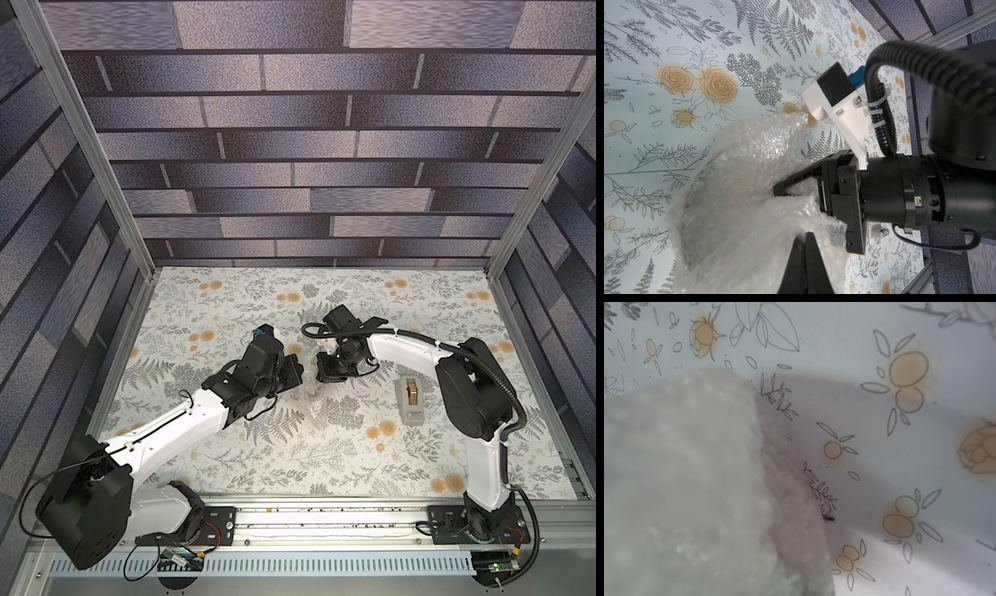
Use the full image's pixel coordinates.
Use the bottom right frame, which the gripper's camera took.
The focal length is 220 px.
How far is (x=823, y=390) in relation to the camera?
0.314 feet

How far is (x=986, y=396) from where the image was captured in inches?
2.81

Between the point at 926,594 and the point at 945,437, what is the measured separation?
0.224ft

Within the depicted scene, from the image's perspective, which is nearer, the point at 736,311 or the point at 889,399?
the point at 889,399

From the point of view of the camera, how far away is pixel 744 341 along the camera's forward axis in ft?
0.355

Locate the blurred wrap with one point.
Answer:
(657, 514)

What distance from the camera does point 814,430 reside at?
0.335 ft

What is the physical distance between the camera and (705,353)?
0.399 ft

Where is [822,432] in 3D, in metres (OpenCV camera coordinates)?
(0.011, -0.007, 0.100)

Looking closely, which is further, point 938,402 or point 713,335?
point 713,335

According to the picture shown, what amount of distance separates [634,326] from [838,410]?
14.4 centimetres

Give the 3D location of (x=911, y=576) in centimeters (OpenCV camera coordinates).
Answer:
(5.2, 5.5, 9.7)

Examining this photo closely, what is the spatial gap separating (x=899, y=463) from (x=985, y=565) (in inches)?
1.95

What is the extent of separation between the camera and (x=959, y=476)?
0.080m

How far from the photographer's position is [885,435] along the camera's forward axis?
8.8cm

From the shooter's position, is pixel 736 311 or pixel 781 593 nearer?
pixel 781 593

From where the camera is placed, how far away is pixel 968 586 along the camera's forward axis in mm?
87

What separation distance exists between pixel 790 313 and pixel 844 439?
0.182 ft
